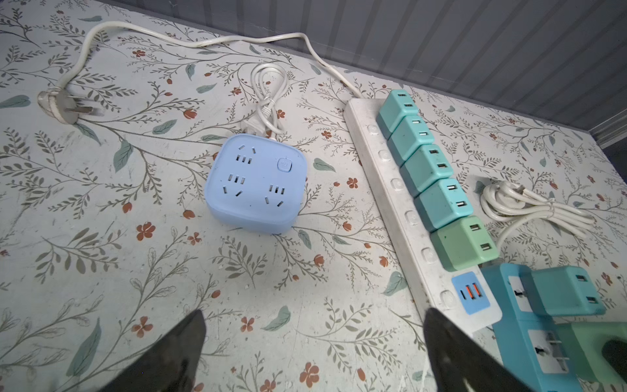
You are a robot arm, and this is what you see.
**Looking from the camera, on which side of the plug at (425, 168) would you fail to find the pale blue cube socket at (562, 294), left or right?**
left

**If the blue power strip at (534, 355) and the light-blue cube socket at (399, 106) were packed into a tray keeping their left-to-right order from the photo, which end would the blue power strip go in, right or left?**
right

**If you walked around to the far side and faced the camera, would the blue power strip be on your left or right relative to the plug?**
left

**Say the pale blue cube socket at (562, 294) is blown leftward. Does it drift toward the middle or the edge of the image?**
the middle

